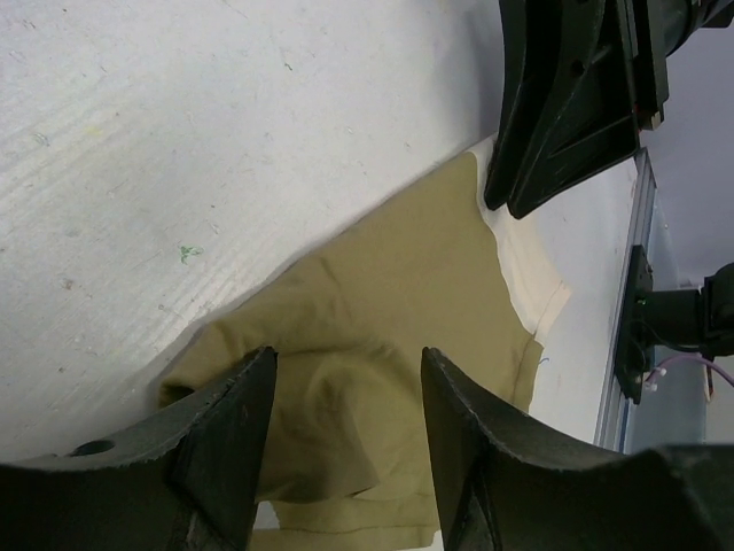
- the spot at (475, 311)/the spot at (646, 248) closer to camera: spot at (475, 311)
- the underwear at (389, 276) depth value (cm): 20.0
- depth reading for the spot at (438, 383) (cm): 11.4
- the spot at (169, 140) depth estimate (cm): 13.5
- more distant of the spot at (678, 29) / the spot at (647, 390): spot at (647, 390)
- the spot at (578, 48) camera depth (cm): 22.0
